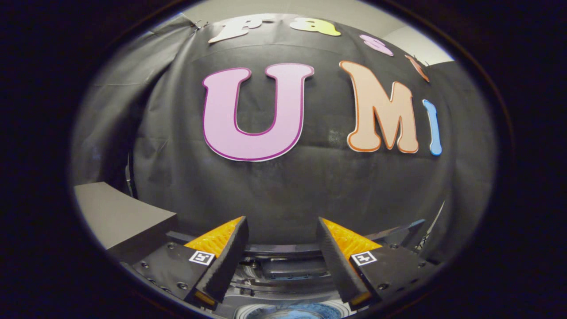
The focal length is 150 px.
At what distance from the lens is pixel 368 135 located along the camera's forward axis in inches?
11.96

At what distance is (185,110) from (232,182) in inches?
11.50

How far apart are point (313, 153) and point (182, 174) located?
37.4 cm

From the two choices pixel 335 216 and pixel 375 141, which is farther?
pixel 335 216

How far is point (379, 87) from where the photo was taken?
0.954ft

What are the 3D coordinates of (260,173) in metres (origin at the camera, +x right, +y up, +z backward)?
(-0.060, -0.020, -0.329)

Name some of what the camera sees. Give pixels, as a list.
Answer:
- grey box-like block (119, 217)
- washing machine (283, 270)

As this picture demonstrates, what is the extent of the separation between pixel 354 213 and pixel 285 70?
46.5cm

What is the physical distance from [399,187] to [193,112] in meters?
0.658

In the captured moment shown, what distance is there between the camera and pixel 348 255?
0.073 meters

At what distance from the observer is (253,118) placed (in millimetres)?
312

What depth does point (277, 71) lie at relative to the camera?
11.41 inches

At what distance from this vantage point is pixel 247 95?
0.307m

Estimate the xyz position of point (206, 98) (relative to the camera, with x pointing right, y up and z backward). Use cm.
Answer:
(-22.1, 21.3, -31.5)

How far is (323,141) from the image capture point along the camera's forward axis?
12.25 inches

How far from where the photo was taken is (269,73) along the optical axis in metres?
0.292

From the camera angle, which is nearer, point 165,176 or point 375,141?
point 375,141
